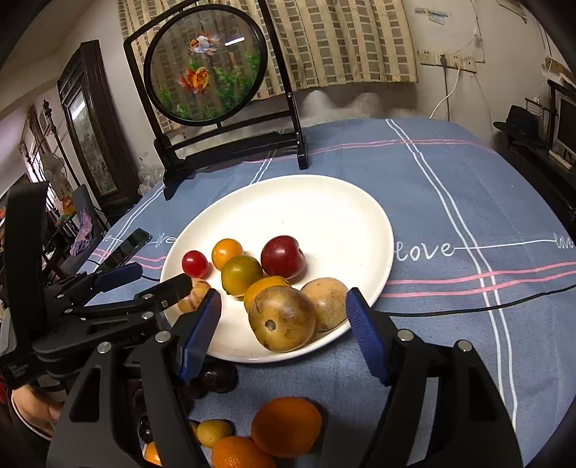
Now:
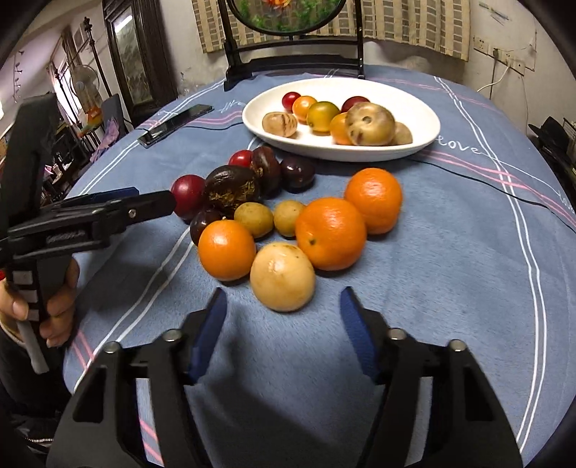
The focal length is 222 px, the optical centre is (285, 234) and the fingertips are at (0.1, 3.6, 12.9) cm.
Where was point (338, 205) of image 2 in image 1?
[236, 452]
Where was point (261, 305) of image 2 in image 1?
out of view
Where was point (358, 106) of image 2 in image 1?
[261, 300]
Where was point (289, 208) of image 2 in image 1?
[206, 436]
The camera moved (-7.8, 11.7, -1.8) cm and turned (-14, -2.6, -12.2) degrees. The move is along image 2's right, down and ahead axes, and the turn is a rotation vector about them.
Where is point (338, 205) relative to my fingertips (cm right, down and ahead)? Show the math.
Same point in image 1: (236, 452)
Lens distortion: too large to triangulate
Depth: about 12.1 cm
Right of the camera = (x - centre x) * depth / focal length = (338 - 285) * 12.1 / 222 = 2.9 cm
Down from the camera = (y - centre y) * depth / focal length = (205 - 234) * 12.1 / 222 = -1.6 cm
Offset = (right, down, depth) - fingertips = (2.9, -1.6, 12.1) - (0.1, 3.6, 12.9) = (2.8, -5.2, -0.8) cm
Between the fingers? no
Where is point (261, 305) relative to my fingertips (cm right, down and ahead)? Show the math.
Same point in image 1: out of view, so can't triangulate
Depth: about 13.1 cm
Right of the camera = (x - centre x) * depth / focal length = (261 - 285) * 13.1 / 222 = -1.4 cm
Down from the camera = (y - centre y) * depth / focal length = (305 - 234) * 13.1 / 222 = 4.2 cm
Offset = (right, down, depth) - fingertips = (-1.4, 4.2, 13.1) - (0.1, 3.6, 12.9) = (-1.5, 0.6, 0.2) cm
Between the fingers? yes
